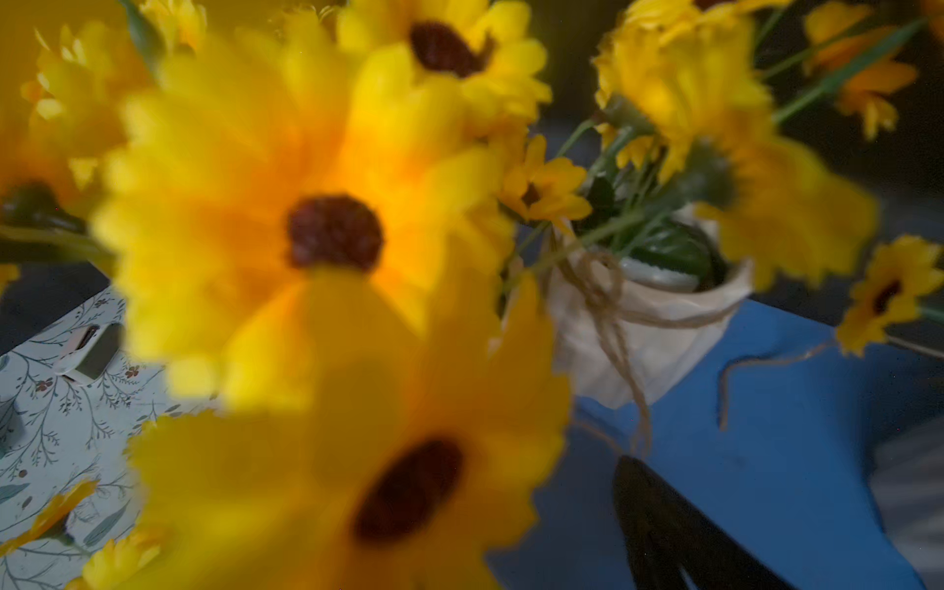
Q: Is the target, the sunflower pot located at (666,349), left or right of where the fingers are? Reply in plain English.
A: From what I can see, right.
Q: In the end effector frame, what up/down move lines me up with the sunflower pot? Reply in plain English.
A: Just 0.009 m up.
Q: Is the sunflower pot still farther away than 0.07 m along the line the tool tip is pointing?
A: No.
